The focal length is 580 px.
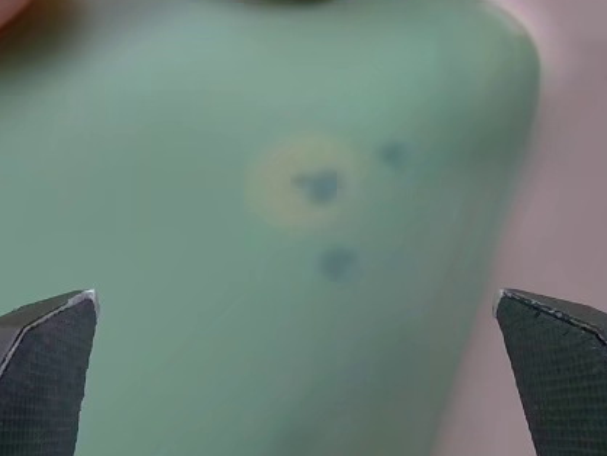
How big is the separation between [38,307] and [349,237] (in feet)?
0.387

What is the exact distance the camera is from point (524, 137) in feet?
0.743

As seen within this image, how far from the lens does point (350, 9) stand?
26.7 cm

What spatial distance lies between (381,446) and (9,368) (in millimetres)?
96

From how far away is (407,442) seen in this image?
0.137 meters

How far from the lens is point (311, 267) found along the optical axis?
174mm

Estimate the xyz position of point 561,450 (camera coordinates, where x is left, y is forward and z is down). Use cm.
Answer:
(-3.8, 8.6, 3.3)

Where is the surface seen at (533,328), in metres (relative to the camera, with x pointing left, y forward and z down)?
(-0.037, 0.095, 0.016)

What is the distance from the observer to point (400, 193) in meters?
0.197

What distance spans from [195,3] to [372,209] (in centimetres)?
13.8

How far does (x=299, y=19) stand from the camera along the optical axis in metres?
0.259

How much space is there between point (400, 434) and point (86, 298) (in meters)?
0.084

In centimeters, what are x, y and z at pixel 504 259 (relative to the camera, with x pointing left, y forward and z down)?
(-6.2, 18.6, 1.0)

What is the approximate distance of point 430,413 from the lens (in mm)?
143

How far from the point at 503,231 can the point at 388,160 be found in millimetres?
46

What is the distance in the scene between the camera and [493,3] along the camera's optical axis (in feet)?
0.935

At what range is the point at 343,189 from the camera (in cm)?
19.7
